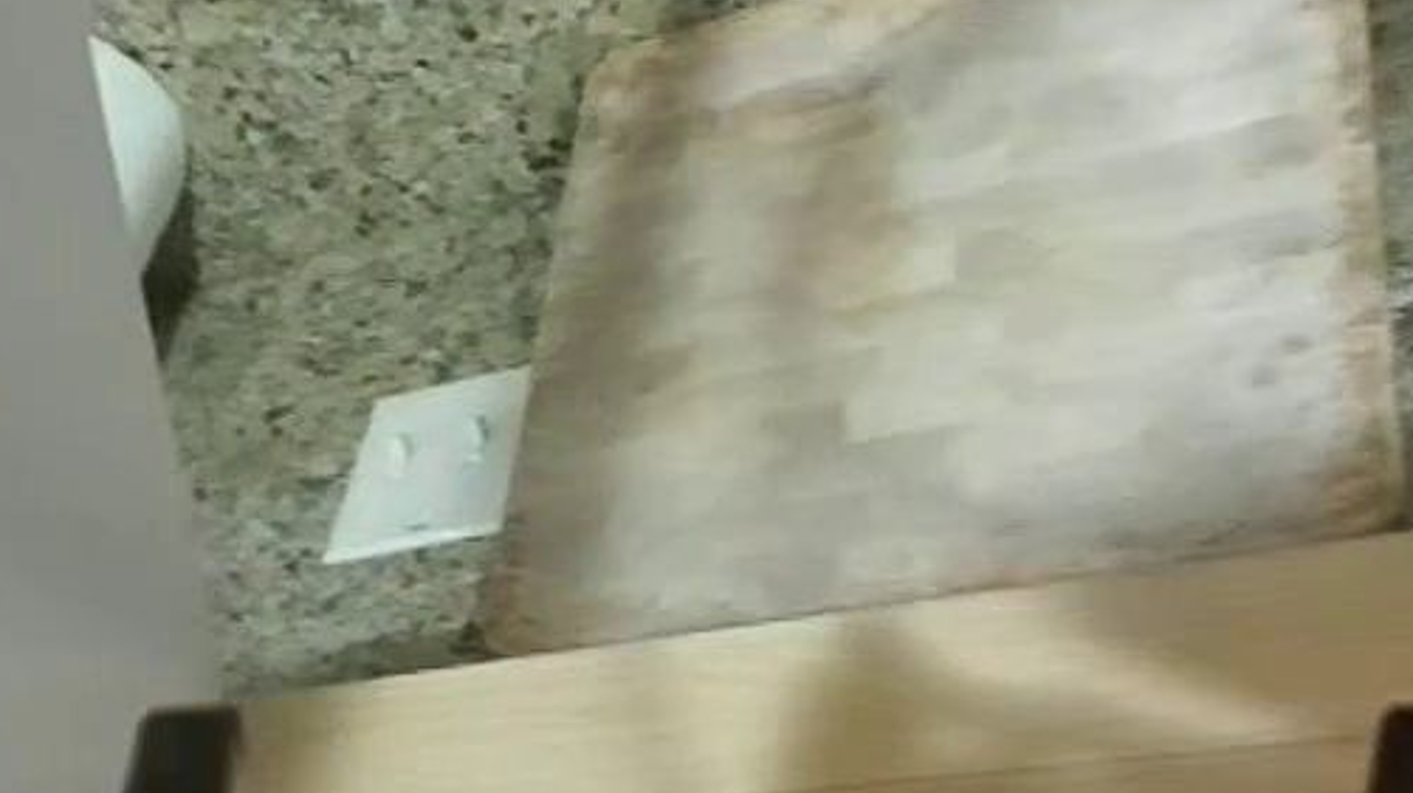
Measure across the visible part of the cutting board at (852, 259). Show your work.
Actual span ≈ 37.1 cm
Edges: (546, 305), (1374, 182)
Apparent span = √((1374 − 546)² + (305 − 182)²) = 837 px
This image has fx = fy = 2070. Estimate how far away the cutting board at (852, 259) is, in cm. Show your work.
Depth = focal length × actual span ÷ apparent span = 2070 × 37.1 ÷ 837 = 91.8 cm
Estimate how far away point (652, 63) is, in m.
1.078
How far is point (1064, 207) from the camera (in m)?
0.878
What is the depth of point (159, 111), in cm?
119.2
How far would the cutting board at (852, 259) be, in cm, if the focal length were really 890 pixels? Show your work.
Depth = focal length × actual span ÷ apparent span = 890 × 37.1 ÷ 837 = 39.4 cm
